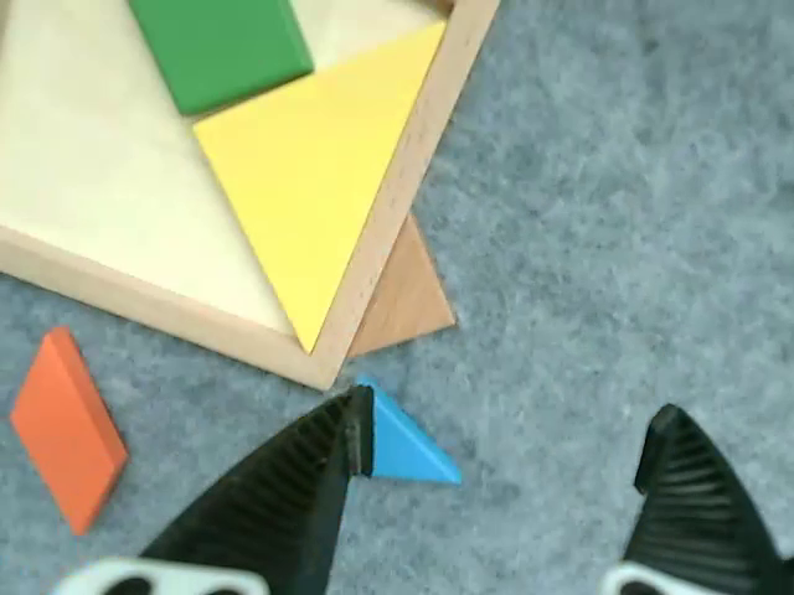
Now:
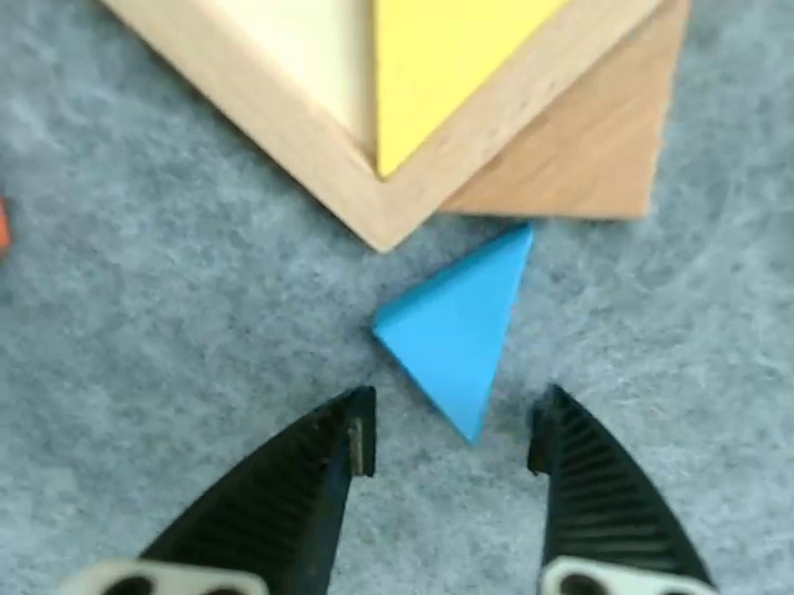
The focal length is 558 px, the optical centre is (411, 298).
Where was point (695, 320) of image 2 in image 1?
[529, 360]
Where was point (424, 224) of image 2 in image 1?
[347, 365]
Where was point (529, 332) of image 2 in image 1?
[437, 402]
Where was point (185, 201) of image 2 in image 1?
[215, 399]
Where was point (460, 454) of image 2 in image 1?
[436, 493]
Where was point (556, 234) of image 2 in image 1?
[422, 344]
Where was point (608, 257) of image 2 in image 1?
[459, 344]
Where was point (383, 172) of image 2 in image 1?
[308, 350]
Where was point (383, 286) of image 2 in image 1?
hidden
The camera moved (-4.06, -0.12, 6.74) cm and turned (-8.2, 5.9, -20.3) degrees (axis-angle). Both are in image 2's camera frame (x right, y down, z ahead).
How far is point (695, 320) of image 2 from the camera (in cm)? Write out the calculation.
Match in image 1: (529, 360)
Lens distortion: small
Without the rotation = (529, 360) rotated by (8.2, -5.9, 20.3) degrees = (456, 307)
Shift in x = 456 - 695 = -239 px
Pixels from centre = 456 - 411 = 45 px
Depth = (focal length * move right - pixels from centre * move ahead) / shift = (558 * (-4.06) - 45 * 6.74) / (-239) = (-2265.48 - 303.3) / (-239) = -2568.78 / (-239) = 10.7 cm
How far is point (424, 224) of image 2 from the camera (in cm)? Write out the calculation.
Match in image 1: (347, 365)
Lens distortion: small
Without the rotation = (347, 365) rotated by (8.2, -5.9, 20.3) degrees = (284, 250)
Shift in x = 284 - 424 = -140 px
Pixels from centre = 284 - 411 = -127 px
Depth = (focal length * move right - pixels from centre * move ahead) / shift = (558 * (-4.06) - (-127) * 6.74) / (-140) = (-2265.48 - (-855.98)) / (-140) = -1409.5 / (-140) = 10.1 cm
